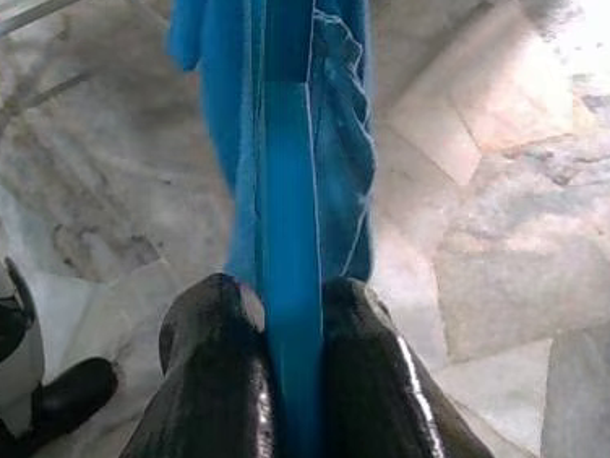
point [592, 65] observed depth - 1.14 m
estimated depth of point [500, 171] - 1.02 m
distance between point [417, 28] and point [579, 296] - 0.52 m
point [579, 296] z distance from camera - 0.93 m
